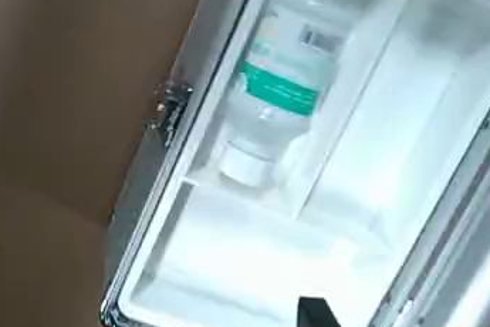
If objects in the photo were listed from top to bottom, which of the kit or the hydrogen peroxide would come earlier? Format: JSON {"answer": "the hydrogen peroxide"}
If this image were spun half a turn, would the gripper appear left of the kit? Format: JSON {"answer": "no"}
